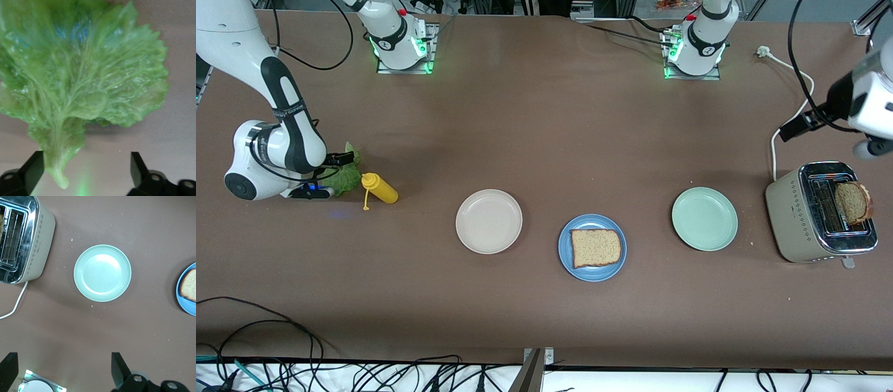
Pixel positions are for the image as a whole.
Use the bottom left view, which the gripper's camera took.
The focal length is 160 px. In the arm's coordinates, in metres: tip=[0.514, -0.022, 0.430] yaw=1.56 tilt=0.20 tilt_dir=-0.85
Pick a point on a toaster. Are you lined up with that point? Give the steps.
Toaster: pixel (13, 237)
Going straight down, the gripper lands at: (89, 286)
Offset right in the image ≈ -0.201 m
Offset up in the image ≈ 0.162 m
Image right, in the arm's axes = (cos(yaw), sin(yaw)) = (cos(1.56), sin(1.56)) = (0.011, 1.000)
Image up, in the arm's axes = (-sin(yaw), cos(yaw)) = (-1.000, 0.011)
Move = offset right × image right + offset up × image up = -0.201 × (0.011, 1.000) + 0.162 × (-1.000, 0.011) = (-0.164, -0.199) m
Target = tip + move = (0.514, -0.022) + (-0.164, -0.199) = (0.350, -0.221) m
Length of the move = √((-0.164)² + (-0.199)²) = 0.258 m
Lined up (within 0.02 m)? 0.258 ≥ 0.02, so no
